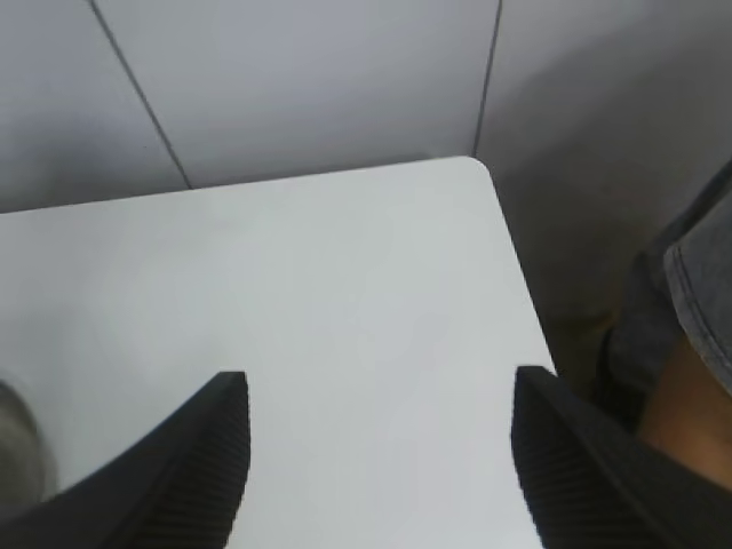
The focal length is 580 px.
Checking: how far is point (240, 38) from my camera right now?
roughly 530 millimetres
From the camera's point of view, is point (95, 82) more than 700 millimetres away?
no
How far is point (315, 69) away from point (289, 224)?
roughly 158 millimetres
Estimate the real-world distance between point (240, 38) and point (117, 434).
roughly 359 millimetres
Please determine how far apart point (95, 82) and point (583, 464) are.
roughly 577 millimetres
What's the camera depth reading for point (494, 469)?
roughly 481 millimetres
